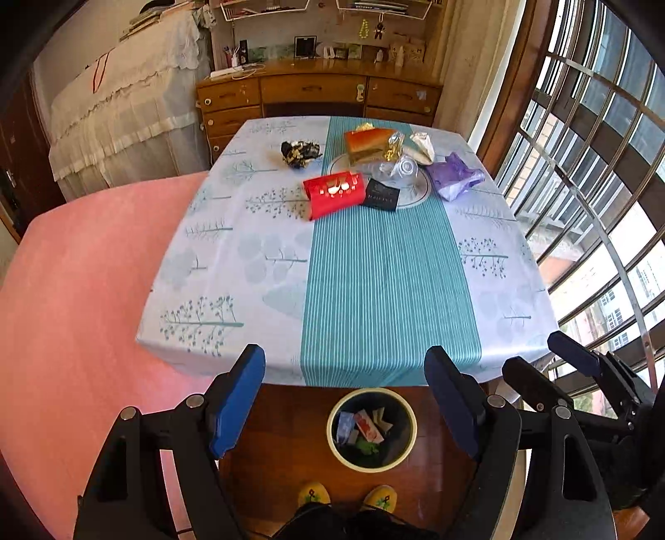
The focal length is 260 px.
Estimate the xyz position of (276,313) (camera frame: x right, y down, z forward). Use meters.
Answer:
(-0.084, 0.035, 0.314)

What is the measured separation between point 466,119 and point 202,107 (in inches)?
49.09

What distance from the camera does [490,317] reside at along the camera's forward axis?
0.328m

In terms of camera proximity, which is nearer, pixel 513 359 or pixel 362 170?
pixel 513 359

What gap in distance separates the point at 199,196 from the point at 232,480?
3.075ft

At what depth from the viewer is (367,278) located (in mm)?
349

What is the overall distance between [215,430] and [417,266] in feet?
1.131

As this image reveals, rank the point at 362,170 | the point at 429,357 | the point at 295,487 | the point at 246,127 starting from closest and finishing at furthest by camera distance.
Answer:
the point at 429,357 < the point at 362,170 < the point at 246,127 < the point at 295,487

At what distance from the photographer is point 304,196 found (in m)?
0.430

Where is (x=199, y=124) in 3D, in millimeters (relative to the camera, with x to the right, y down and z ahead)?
(-818, -915, 1075)

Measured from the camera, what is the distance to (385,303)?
0.331 meters

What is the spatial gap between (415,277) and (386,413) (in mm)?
596

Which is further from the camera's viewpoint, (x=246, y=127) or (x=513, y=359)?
(x=246, y=127)

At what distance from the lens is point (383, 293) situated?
33.8 centimetres

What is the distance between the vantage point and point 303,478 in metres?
0.717

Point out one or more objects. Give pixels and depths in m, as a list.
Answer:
- crumpled black-and-gold wrapper (300,153): 0.436 m
- orange-gold bag (368,143): 0.459 m
- red packet (333,193): 0.382 m
- black card (381,195): 0.435 m
- bin (371,429): 0.782 m
- white wad (423,146): 0.465 m

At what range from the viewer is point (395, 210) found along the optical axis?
417 millimetres

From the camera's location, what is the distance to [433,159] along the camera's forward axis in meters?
0.483
